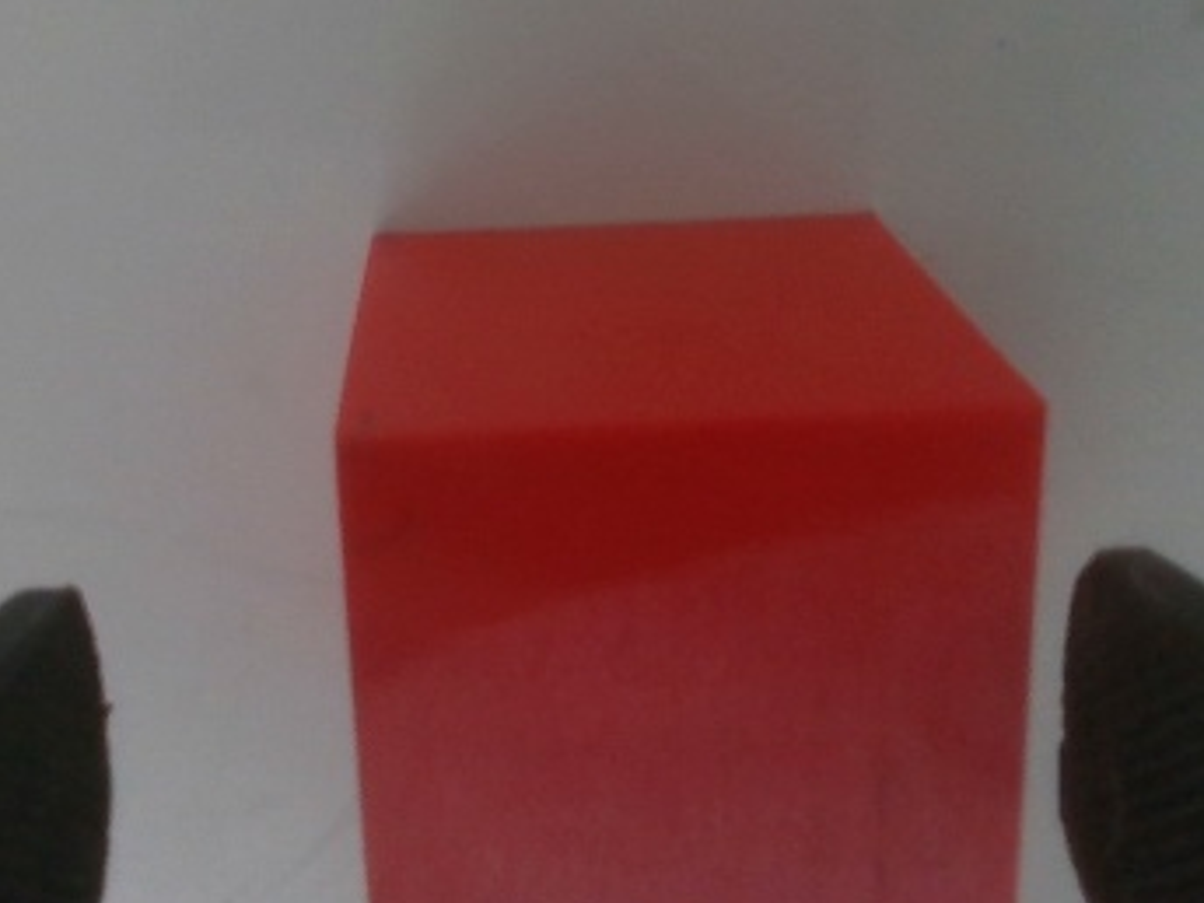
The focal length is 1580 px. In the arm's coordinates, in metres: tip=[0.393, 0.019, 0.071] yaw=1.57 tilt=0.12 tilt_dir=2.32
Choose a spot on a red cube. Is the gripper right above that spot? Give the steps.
Red cube: at (691, 554)
Where the gripper would land: (597, 702)
Error right in the picture: about 0.007 m
Error up in the picture: about 0.012 m
Picture right, in the arm's axes = (cos(yaw), sin(yaw)) = (cos(1.57), sin(1.57)) = (0.001, 1.000)
Picture up, in the arm's axes = (-sin(yaw), cos(yaw)) = (-1.000, 0.001)
Move = error right * picture right + error up * picture up = 0.007 * (0.001, 1.000) + 0.012 * (-1.000, 0.001) = (-0.012, 0.007) m
New position = tip + move = (0.393, 0.019) + (-0.012, 0.007) = (0.381, 0.026) m
Length of the move = sqrt((-0.012)^2 + 0.007^2) = 0.014 m
Lined up (within 0.02 m)? 0.014 < 0.02, so yes
